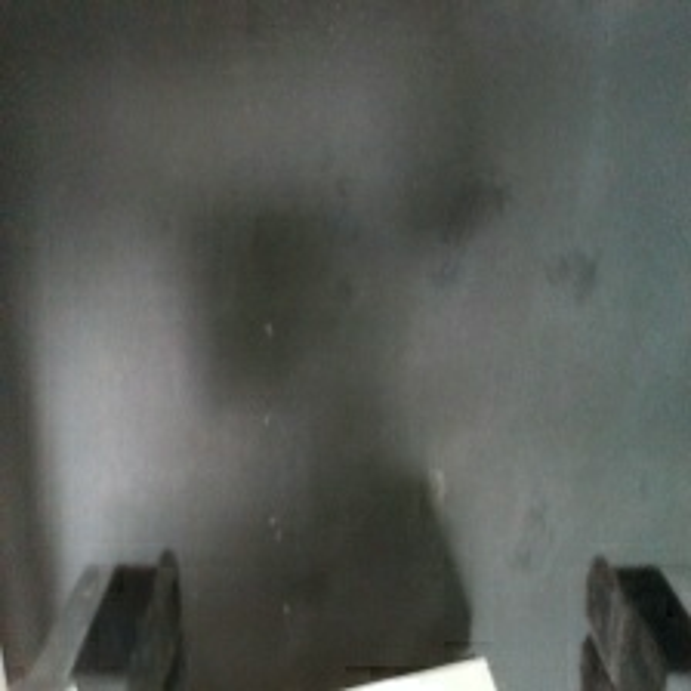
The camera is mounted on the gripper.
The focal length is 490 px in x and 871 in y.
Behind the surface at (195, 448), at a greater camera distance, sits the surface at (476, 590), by 1.1 inches.
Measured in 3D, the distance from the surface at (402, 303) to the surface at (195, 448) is 1.9 inches.
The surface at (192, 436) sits 4.2 inches from the camera.
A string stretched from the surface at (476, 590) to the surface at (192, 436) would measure 3.1 inches.
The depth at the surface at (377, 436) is 4.6 inches.
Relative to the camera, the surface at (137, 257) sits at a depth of 3.7 inches.
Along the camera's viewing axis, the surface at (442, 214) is 4.2 inches out.
